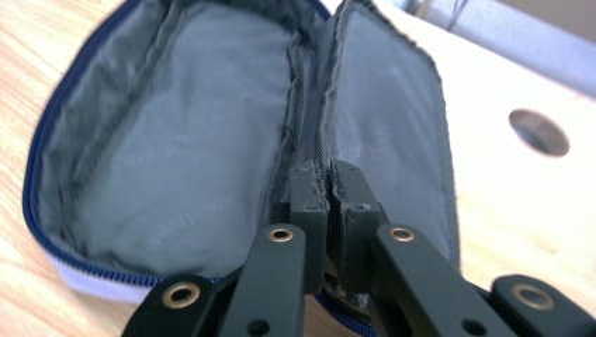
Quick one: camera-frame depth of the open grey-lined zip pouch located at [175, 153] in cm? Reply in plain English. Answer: The estimated depth of the open grey-lined zip pouch located at [175, 153] from the camera is 16.9 cm.
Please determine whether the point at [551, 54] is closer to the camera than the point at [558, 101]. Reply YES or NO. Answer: NO
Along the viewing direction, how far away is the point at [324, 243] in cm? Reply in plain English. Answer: By my estimate, the point at [324, 243] is 7.9 cm from the camera.
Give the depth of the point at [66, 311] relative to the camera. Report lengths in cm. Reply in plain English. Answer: The point at [66, 311] sits 12.3 cm from the camera.
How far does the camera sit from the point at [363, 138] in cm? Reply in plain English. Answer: The distance between the camera and the point at [363, 138] comes out to 17.7 cm.
